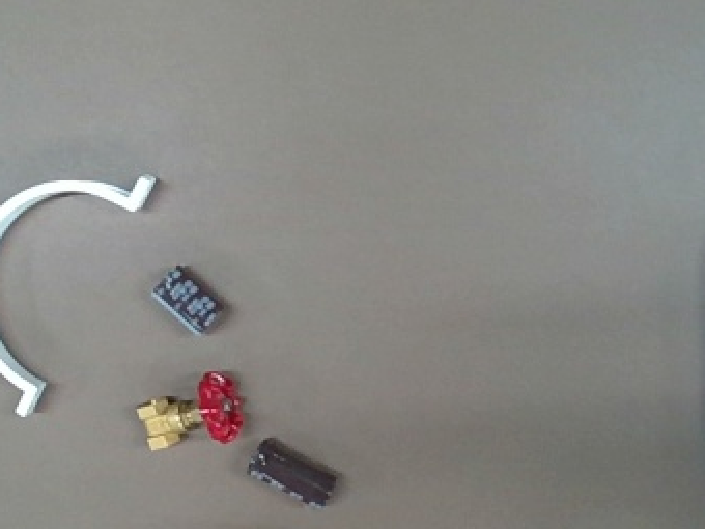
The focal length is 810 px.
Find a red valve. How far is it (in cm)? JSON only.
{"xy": [220, 401], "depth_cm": 56.9}
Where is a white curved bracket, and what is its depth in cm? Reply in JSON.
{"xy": [131, 200], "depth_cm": 56.9}
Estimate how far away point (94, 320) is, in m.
0.605
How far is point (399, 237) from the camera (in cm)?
58.8
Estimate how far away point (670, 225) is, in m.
0.579
